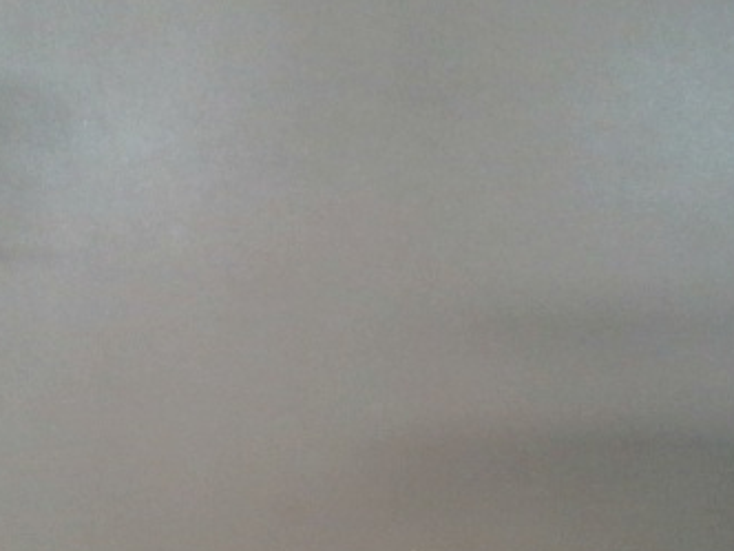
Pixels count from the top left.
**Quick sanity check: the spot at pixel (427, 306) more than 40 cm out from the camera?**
Yes

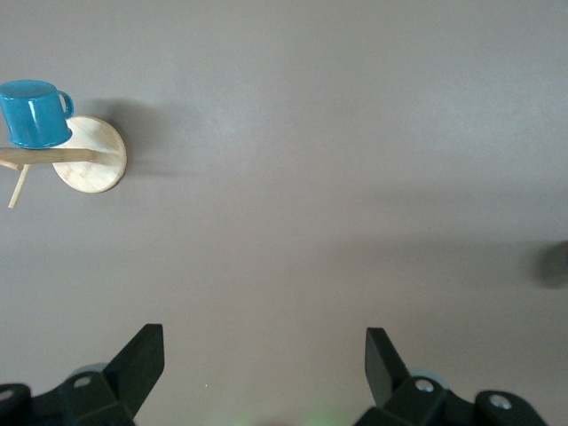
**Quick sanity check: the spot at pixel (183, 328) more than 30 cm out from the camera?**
Yes

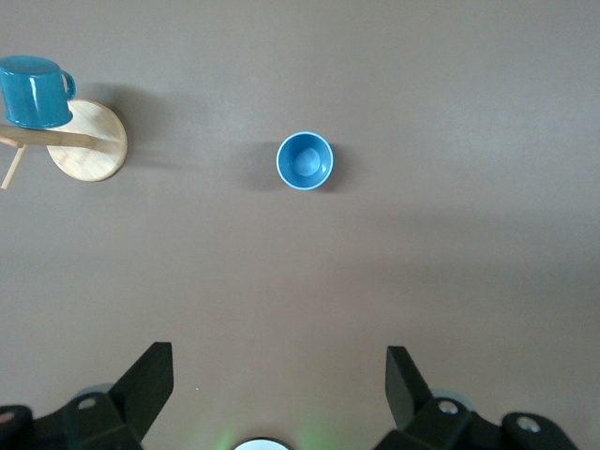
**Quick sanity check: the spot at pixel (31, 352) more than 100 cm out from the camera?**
No

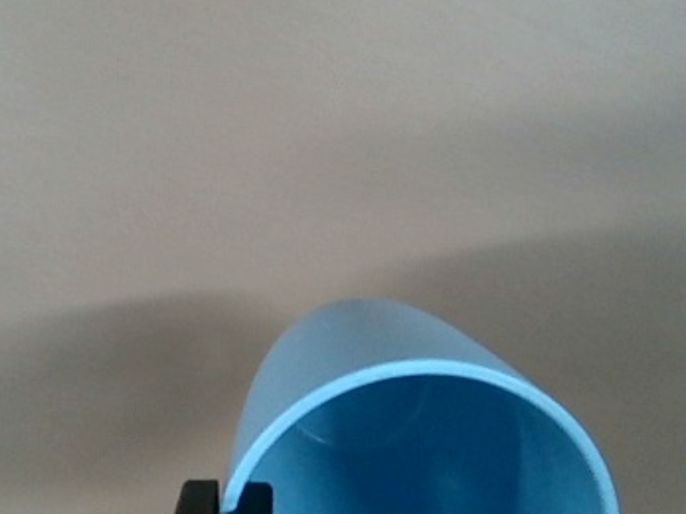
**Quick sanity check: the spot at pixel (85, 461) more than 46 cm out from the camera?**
No

